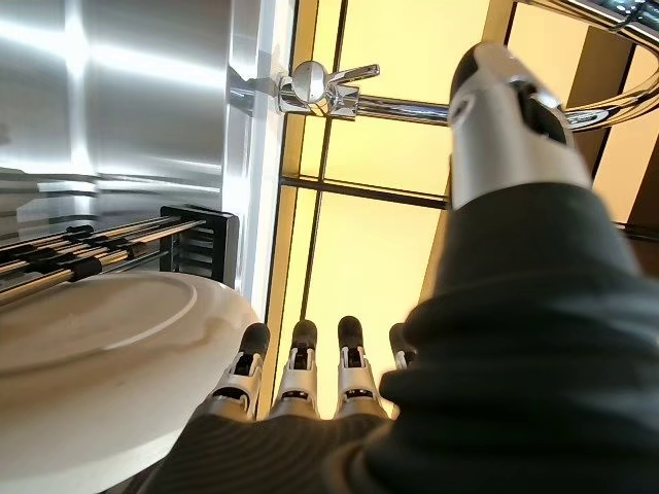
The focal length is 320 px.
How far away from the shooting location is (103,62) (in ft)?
1.115

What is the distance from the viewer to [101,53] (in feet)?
1.107

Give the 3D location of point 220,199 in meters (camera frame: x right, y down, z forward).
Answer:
(-0.125, -0.061, 0.370)

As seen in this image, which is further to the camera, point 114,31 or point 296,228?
point 296,228

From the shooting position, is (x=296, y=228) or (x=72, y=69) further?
(x=296, y=228)

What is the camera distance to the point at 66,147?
36.6cm

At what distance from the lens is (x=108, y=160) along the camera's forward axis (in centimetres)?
36.5

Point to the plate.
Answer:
(93, 360)

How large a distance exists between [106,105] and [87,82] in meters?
0.031

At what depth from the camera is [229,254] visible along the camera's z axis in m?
0.389

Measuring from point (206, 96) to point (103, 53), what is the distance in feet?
0.389

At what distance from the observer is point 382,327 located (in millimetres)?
559

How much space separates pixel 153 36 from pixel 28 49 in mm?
143

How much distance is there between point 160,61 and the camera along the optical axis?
0.334 m

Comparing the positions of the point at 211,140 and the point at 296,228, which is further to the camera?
the point at 296,228

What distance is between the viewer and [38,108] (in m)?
0.353

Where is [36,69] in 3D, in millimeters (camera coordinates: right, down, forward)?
(-322, -202, 344)

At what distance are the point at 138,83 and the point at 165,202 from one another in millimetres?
128
